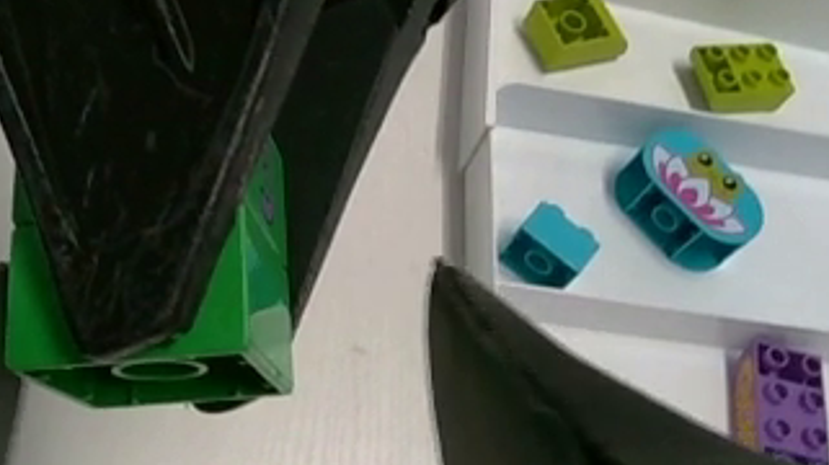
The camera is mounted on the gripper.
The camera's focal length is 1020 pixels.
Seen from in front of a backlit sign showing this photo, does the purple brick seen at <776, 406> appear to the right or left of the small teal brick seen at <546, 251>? right
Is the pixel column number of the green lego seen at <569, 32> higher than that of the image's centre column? yes
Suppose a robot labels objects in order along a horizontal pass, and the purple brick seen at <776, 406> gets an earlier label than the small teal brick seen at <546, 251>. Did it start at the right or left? right
